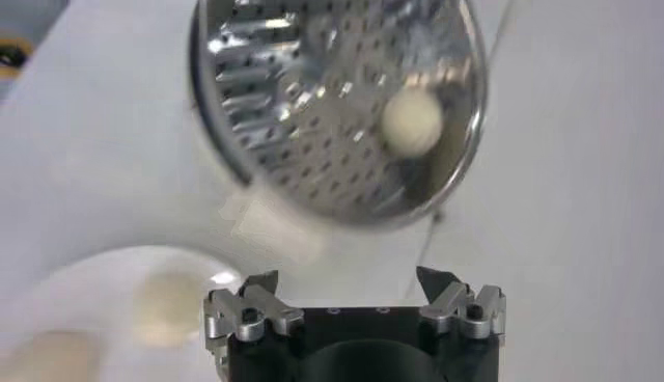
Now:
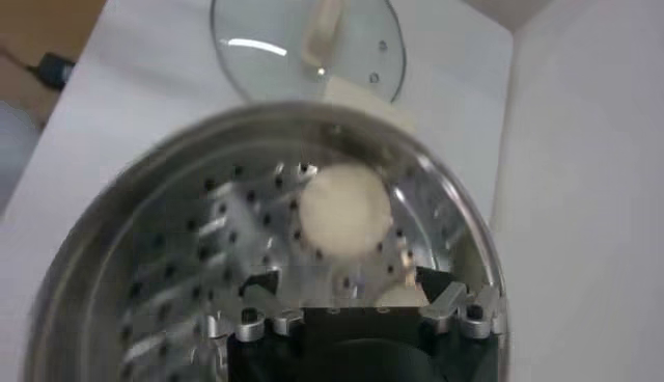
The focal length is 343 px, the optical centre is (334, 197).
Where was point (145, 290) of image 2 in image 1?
[241, 16]
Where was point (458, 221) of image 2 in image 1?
[465, 38]
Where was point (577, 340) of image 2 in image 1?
[519, 192]
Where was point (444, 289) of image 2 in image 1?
on the gripper
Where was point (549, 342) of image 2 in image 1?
[498, 196]
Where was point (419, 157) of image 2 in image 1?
out of view
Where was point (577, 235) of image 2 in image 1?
[534, 121]
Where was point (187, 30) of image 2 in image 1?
out of view
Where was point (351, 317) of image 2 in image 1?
on the gripper
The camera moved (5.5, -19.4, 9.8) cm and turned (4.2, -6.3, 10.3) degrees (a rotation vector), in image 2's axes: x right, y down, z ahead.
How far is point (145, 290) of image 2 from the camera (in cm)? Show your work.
Match in image 1: (241, 16)
Lens distortion: small
Without the rotation = (241, 16) rotated by (-4.2, 6.3, -10.3) degrees = (256, 66)
Disparity in y = 66 − 290 = -224 px
Pixels from centre = 66 − 197 = -131 px
Depth = (focal length × move down − pixels from centre × move ahead) ÷ disparity = (343 × (-19.4) − (-131) × 9.8) ÷ (-224) = (-6654.2 − (-1283.8)) ÷ (-224) = -5370.4 ÷ (-224) = 24.0 cm
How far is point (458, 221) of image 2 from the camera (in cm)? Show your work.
Match in image 1: (465, 38)
Lens distortion: small
Without the rotation = (465, 38) rotated by (-4.2, 6.3, -10.3) degrees = (475, 37)
Disparity in y = 37 − 221 = -184 px
Pixels from centre = 37 − 197 = -160 px
Depth = (focal length × move down − pixels from centre × move ahead) ÷ disparity = (343 × (-19.4) − (-160) × 9.8) ÷ (-184) = (-6654.2 − (-1568)) ÷ (-184) = -5086.2 ÷ (-184) = 27.6 cm
